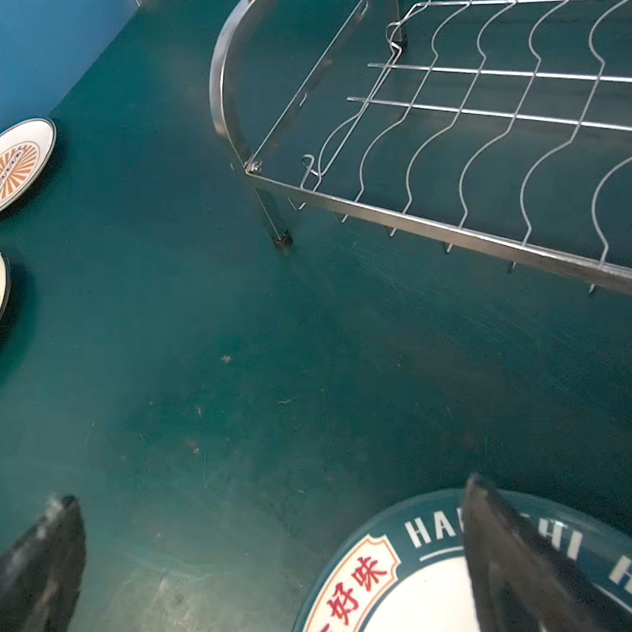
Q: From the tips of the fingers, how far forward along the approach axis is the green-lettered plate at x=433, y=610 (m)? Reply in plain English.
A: Along the gripper's pointing direction, the green-lettered plate at x=433, y=610 lies ahead of the fingertips by 0.050 m.
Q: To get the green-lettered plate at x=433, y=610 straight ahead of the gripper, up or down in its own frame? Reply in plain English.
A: In the gripper's frame, the vertical direction toward the green-lettered plate at x=433, y=610 is down.
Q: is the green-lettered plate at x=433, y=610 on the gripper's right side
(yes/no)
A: yes
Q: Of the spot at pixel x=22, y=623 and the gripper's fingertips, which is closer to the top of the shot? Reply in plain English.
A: The gripper's fingertips are closer to the top edge than the spot at pixel x=22, y=623.
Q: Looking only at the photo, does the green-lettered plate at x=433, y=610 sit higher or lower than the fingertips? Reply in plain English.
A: The green-lettered plate at x=433, y=610 is lower in the photo.
